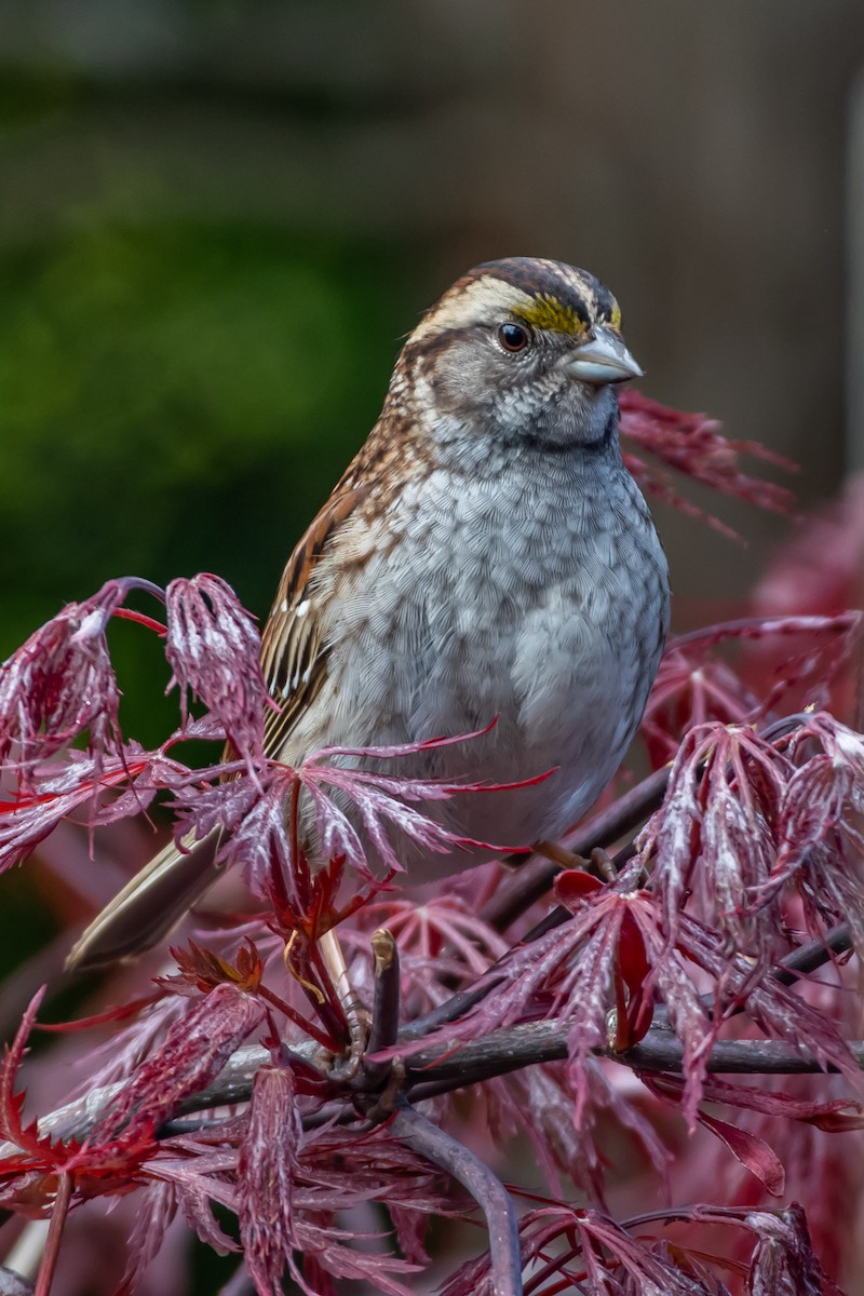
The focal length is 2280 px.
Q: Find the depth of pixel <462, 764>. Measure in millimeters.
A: 412 mm
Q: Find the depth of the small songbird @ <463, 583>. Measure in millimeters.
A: 412 mm
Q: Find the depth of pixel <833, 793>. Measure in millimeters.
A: 290 mm
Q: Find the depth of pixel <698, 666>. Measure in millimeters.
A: 422 mm
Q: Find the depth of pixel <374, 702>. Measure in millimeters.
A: 411 mm
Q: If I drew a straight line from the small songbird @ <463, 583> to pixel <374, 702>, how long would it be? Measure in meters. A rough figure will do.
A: 0.03 m
